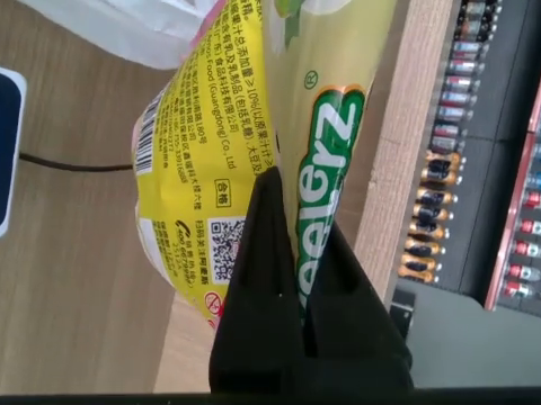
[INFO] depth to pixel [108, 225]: 35.3 centimeters.
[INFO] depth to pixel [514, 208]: 184.3 centimeters.
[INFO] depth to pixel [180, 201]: 12.9 centimeters.
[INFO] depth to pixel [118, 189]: 35.4 centimeters.
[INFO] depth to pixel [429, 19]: 24.0 centimeters.
